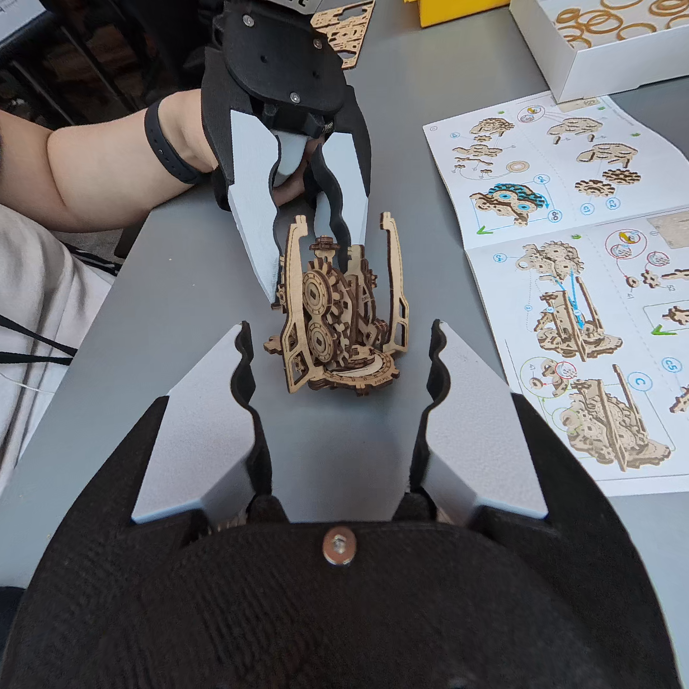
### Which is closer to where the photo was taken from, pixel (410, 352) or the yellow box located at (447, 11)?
Pixel (410, 352)

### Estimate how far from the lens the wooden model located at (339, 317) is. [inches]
Around 5.1 in

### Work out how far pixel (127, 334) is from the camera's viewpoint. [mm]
Around 241 mm

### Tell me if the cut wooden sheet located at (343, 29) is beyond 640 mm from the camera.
No

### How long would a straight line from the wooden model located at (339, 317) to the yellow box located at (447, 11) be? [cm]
Around 42.6 cm

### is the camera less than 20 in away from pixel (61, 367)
Yes

